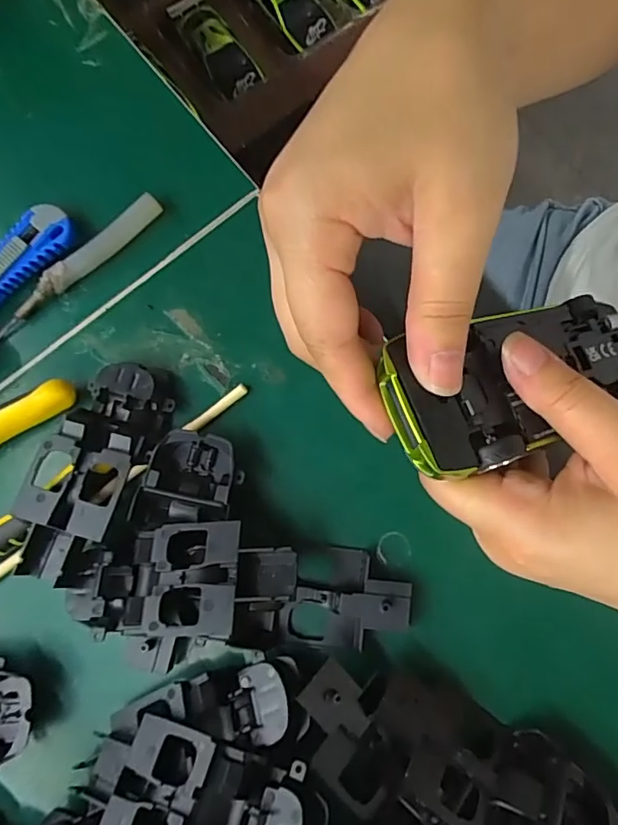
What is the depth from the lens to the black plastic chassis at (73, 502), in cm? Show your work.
Opposite edges: (146, 366), (25, 575)
Real size parallel to the image plane ≈ 10.9 cm
Apparent size = √((146 - 25)² + (575 - 366)²) = 241 px
Focal length ≈ 520 px
Distance from the camera = focal length · real size / apparent size = 520 · 10.9 / 241 = 23.5 cm
